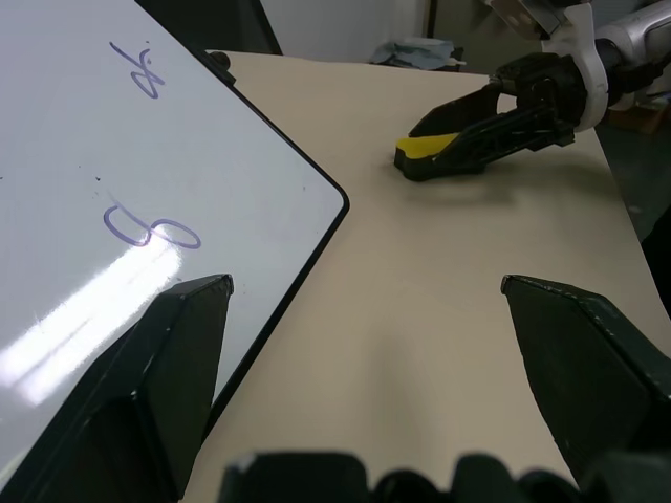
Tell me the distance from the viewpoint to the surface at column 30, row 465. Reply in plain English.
The camera is 5.1 cm from the surface at column 30, row 465.
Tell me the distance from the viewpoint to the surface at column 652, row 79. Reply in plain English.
The camera is 27.8 cm from the surface at column 652, row 79.
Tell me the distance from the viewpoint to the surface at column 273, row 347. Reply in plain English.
The camera is 20.4 cm from the surface at column 273, row 347.
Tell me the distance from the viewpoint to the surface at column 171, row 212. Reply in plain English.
The camera is 19.0 cm from the surface at column 171, row 212.
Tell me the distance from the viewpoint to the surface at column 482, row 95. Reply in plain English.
The camera is 32.6 cm from the surface at column 482, row 95.
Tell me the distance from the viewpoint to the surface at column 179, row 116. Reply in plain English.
The camera is 21.7 cm from the surface at column 179, row 116.
